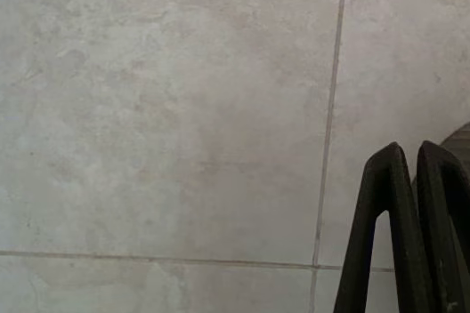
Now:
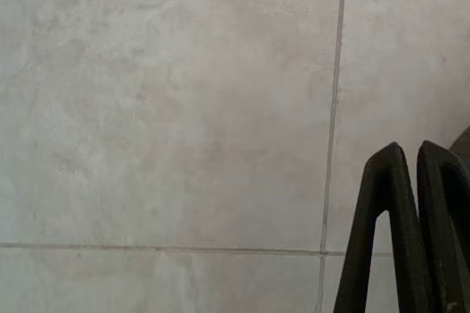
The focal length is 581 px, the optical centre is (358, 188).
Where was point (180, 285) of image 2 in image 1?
[172, 296]
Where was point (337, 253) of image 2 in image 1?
[330, 267]
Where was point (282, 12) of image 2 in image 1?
[281, 29]
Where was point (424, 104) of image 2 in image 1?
[417, 122]
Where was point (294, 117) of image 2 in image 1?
[290, 132]
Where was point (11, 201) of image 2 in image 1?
[5, 209]
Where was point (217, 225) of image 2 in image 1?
[211, 237]
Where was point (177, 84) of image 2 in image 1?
[175, 97]
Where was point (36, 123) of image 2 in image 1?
[33, 131]
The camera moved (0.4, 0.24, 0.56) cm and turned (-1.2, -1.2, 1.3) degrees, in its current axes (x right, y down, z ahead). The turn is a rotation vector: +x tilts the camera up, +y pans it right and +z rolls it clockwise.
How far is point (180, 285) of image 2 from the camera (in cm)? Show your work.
Match in image 1: (172, 296)
Lens distortion: small
Without the rotation = (172, 296) rotated by (1.2, 1.2, -1.3) degrees = (188, 287)
Parallax in x = 188 - 180 = 8 px, too small to triangulate
Estimated depth ≈ 38.6 cm
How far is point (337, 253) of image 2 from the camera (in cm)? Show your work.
Match in image 1: (330, 267)
Lens distortion: small
Without the rotation = (330, 267) rotated by (1.2, 1.2, -1.3) degrees = (344, 255)
Parallax in x = 344 - 337 = 7 px, too small to triangulate
Estimated depth ≈ 41.1 cm
